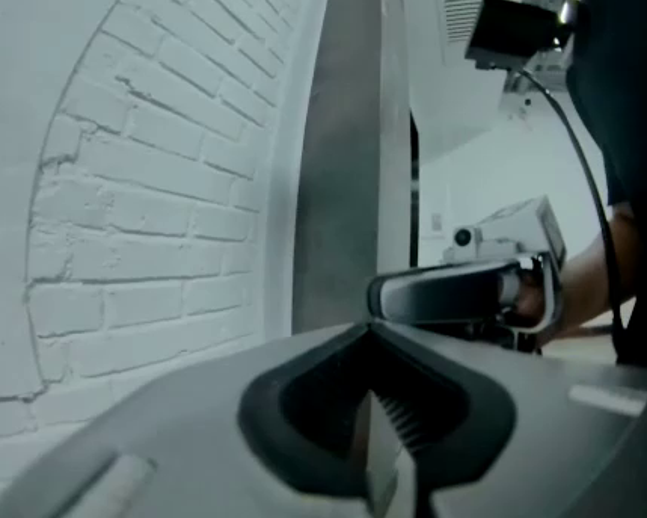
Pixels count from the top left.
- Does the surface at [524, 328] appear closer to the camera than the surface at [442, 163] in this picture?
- Yes.
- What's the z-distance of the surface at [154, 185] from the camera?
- 280 millimeters.
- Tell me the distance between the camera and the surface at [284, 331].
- 550 millimeters.
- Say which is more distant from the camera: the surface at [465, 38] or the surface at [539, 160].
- The surface at [539, 160].
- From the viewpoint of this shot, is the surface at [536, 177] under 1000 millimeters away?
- No.
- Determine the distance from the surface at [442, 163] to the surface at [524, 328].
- 3527 millimeters.
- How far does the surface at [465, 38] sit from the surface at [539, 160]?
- 2448 millimeters.
